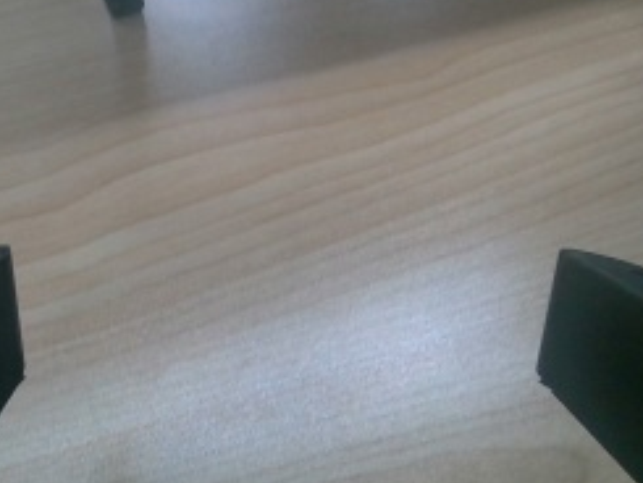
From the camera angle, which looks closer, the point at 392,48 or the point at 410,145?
the point at 410,145

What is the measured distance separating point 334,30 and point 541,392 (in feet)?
0.477

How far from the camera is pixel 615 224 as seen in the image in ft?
0.574

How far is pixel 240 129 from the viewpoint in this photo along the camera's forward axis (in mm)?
182

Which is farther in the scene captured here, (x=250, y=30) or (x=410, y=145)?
(x=250, y=30)

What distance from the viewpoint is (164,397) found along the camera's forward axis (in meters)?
0.131

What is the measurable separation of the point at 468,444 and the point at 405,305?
0.036 metres

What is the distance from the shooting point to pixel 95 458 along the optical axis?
0.121m

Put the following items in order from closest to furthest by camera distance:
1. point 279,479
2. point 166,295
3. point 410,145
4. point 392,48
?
point 279,479 < point 166,295 < point 410,145 < point 392,48

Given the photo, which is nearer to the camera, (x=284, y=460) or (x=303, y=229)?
(x=284, y=460)

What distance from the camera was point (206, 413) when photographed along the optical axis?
5.13 inches

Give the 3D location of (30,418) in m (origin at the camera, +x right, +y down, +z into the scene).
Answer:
(-0.068, 0.041, 0.124)

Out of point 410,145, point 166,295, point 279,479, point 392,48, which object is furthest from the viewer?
point 392,48

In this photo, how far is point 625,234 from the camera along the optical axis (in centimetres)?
17.3

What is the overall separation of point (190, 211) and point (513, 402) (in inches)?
3.79

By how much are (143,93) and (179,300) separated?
0.273 ft

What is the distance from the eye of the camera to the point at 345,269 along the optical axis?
157mm

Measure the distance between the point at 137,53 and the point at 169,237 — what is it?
0.280 ft

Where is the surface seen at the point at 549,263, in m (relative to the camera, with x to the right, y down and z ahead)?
(0.060, 0.006, 0.165)

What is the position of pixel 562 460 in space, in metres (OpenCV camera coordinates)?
(0.052, 0.048, 0.134)

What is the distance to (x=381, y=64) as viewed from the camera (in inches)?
8.20

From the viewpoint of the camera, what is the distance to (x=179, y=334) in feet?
0.459
